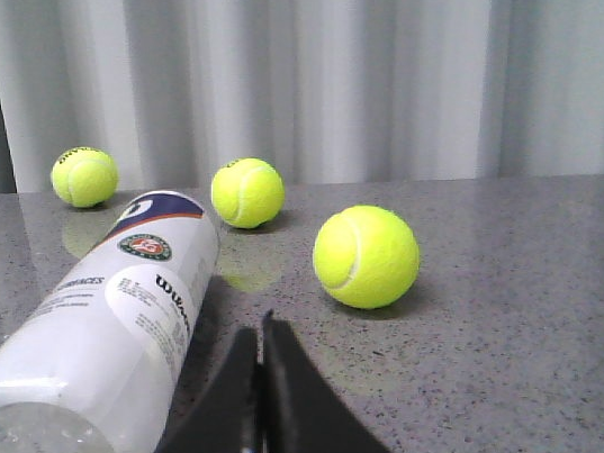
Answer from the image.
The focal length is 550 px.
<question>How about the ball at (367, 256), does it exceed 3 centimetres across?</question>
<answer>Yes</answer>
